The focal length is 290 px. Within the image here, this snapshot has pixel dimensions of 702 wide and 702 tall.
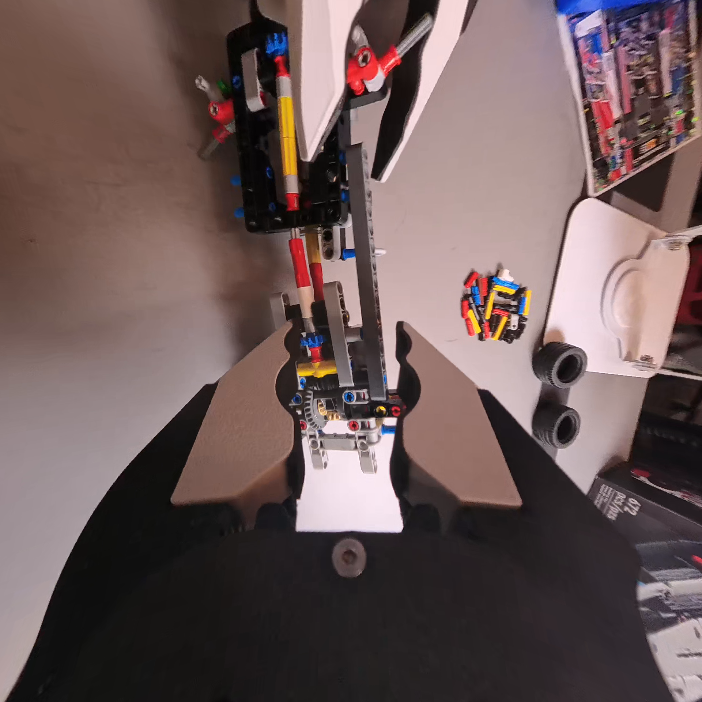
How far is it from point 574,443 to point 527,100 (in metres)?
0.350

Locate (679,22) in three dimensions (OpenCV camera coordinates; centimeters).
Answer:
(33.5, -33.5, 30.0)

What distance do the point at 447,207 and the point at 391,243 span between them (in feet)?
0.194

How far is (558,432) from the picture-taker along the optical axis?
31.1 cm

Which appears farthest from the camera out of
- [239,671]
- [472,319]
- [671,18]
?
[671,18]

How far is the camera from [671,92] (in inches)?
12.26

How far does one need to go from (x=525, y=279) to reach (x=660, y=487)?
0.298 m

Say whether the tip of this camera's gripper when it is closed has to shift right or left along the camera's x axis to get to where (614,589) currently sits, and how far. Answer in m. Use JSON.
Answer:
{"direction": "right", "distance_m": 0.044}

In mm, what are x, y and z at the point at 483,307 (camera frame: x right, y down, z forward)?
(118, -38, 261)

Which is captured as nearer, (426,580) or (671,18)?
(426,580)

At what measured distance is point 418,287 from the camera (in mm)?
237

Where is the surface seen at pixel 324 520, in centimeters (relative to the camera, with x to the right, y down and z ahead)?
(-2.1, 13.7, 23.8)

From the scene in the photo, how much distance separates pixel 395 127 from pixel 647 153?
0.357 meters

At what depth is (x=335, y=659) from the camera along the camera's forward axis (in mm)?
39

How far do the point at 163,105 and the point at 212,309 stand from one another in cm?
11.3

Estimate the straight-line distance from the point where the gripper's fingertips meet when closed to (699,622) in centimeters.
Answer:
41.3

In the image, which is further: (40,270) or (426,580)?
(40,270)

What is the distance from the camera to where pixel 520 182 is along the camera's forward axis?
0.259m

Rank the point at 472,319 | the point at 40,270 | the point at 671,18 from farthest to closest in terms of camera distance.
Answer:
the point at 671,18 → the point at 472,319 → the point at 40,270

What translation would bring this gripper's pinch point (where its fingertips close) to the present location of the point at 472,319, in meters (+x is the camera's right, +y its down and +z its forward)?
(0.105, -0.013, 0.103)

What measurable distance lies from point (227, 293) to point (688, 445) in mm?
1927

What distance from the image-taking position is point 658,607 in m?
0.282

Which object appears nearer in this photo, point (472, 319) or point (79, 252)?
point (79, 252)

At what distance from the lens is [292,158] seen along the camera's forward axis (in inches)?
5.31

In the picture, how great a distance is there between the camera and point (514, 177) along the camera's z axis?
0.838 ft

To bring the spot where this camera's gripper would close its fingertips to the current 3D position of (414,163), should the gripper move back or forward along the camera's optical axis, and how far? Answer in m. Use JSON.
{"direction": "forward", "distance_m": 0.068}

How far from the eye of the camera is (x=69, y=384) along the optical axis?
0.541 feet
